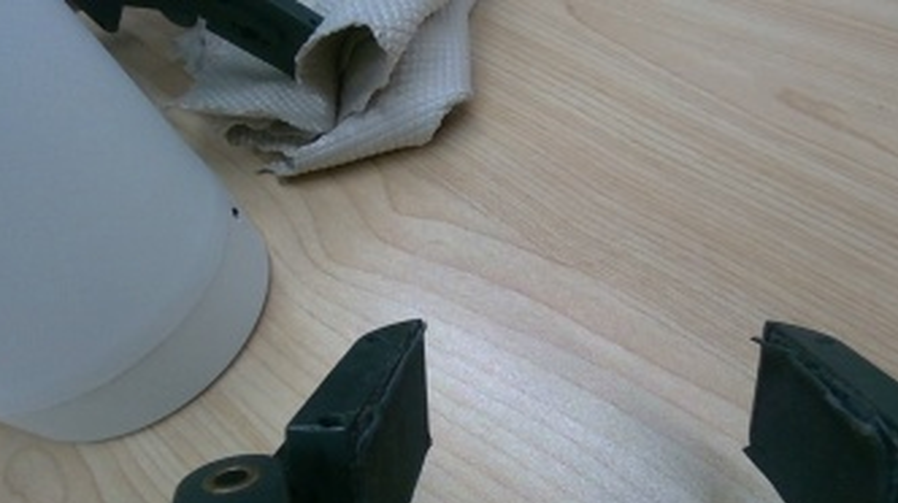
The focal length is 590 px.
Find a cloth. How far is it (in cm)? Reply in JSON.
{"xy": [374, 90], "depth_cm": 18.4}
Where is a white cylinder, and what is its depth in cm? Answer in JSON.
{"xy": [120, 263], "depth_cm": 12.6}
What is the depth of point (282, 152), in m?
0.197
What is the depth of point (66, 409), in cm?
13.9
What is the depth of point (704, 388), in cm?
14.0
